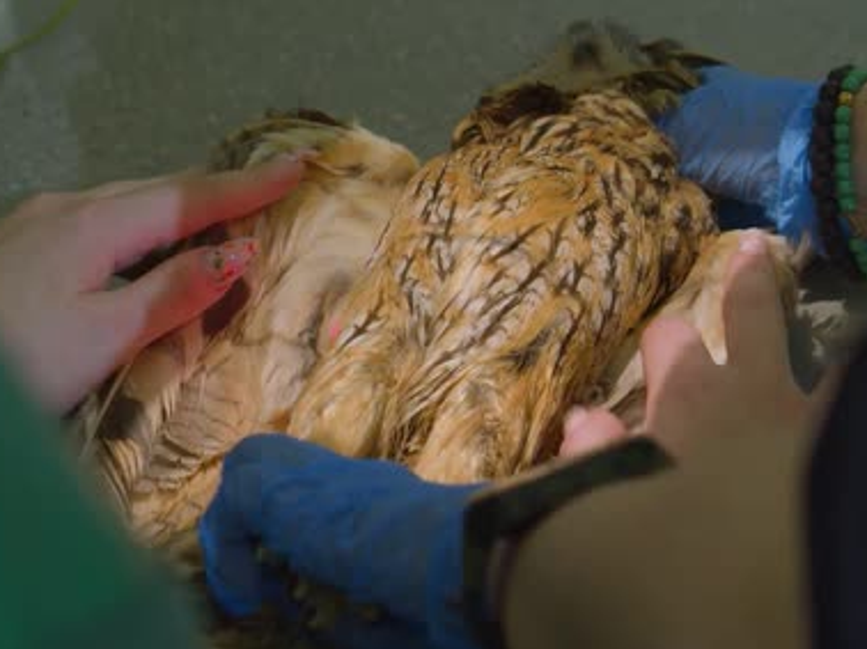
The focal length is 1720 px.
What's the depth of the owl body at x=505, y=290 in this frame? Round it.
Depth: 21in.

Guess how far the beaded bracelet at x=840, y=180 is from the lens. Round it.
Depth: 22in.

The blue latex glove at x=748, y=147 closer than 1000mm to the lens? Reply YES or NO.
YES.

